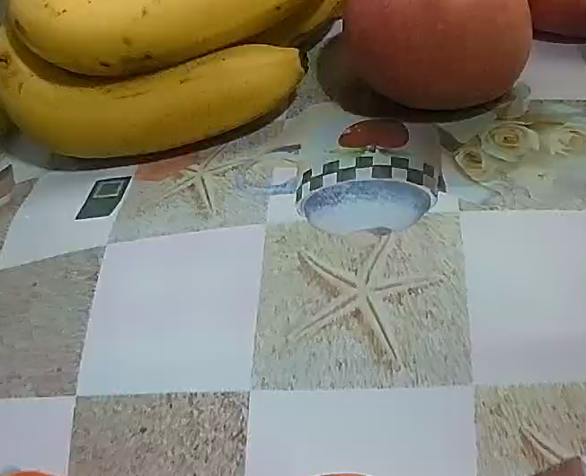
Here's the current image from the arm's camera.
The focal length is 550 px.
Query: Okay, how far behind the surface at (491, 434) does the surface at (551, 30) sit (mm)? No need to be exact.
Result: about 87 mm
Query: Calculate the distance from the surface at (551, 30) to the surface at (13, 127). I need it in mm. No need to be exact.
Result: about 297 mm
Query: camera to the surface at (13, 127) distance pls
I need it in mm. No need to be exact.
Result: about 307 mm
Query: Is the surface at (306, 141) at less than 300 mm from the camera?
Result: yes
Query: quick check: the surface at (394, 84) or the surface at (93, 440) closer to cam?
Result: the surface at (93, 440)
